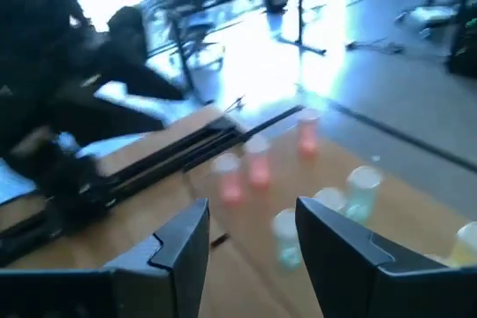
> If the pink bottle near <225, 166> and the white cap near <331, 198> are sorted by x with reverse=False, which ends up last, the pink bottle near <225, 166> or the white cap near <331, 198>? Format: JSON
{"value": "the white cap"}
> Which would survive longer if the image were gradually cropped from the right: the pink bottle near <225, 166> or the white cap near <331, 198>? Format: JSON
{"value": "the pink bottle"}
